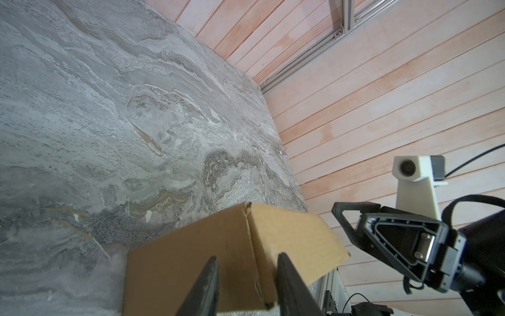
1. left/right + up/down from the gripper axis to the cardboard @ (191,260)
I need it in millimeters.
left: 38 mm, down: 21 mm
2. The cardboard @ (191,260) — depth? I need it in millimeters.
119 mm
